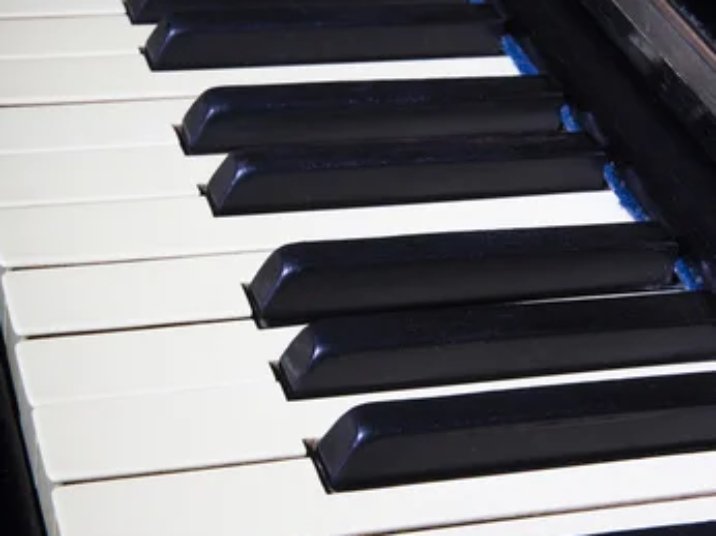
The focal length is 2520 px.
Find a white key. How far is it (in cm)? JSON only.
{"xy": [263, 228], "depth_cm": 55.8}
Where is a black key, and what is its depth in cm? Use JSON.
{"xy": [458, 268], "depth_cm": 54.4}
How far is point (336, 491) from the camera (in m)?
0.494
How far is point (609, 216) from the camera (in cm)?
57.6
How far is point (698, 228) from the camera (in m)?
0.554
